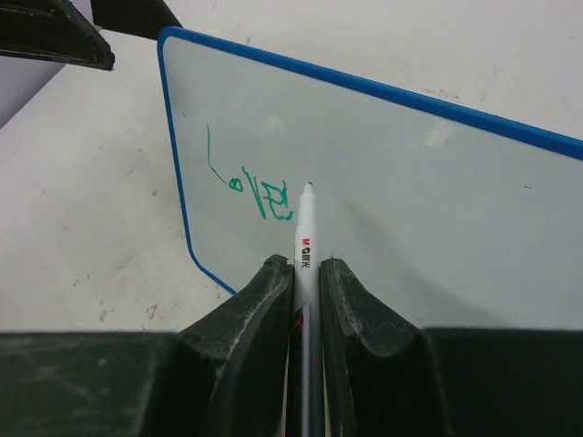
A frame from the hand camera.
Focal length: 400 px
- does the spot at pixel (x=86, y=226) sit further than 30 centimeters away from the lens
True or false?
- true
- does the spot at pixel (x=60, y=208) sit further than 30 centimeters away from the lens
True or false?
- true
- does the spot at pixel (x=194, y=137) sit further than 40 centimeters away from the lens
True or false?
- false
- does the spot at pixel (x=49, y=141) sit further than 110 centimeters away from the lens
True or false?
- false
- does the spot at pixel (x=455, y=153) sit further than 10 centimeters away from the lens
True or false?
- true
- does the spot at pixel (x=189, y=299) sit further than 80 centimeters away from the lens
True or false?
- false
